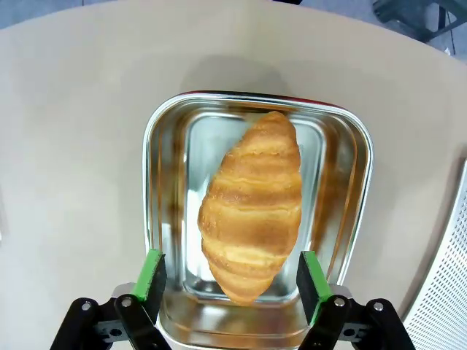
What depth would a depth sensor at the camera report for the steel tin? approximately 156 mm
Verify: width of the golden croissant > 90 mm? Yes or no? no
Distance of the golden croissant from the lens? approximately 149 mm
